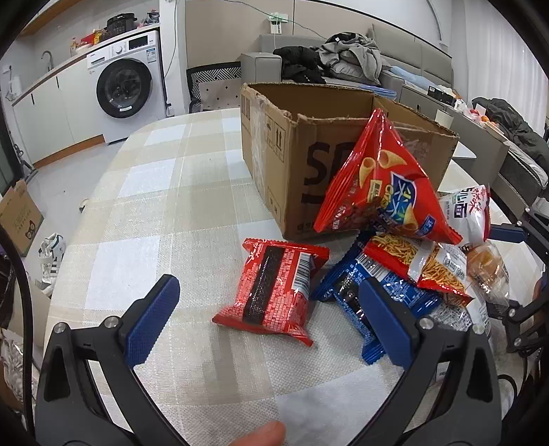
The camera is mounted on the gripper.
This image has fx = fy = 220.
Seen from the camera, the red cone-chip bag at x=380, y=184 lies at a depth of 0.136 meters.
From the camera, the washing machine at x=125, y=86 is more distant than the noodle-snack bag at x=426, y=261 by 1.210 meters.
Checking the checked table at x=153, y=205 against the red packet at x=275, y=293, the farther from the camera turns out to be the checked table.
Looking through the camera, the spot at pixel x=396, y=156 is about 0.134 meters away.
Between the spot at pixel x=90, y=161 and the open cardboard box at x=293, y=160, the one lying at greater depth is the spot at pixel x=90, y=161.
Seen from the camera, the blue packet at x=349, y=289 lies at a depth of 0.168 meters.
